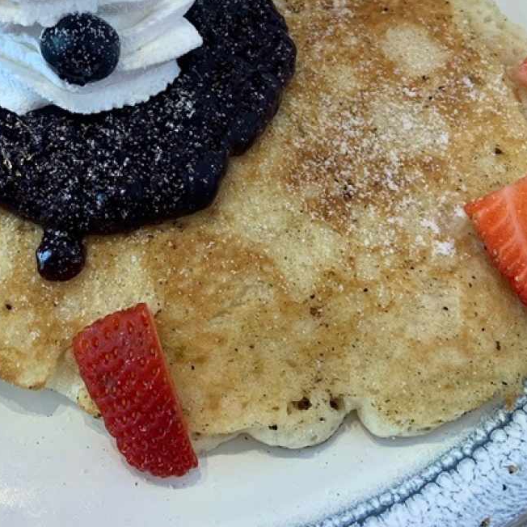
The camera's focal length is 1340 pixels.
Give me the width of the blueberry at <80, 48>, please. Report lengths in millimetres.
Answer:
18mm
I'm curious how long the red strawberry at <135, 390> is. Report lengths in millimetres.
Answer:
37mm
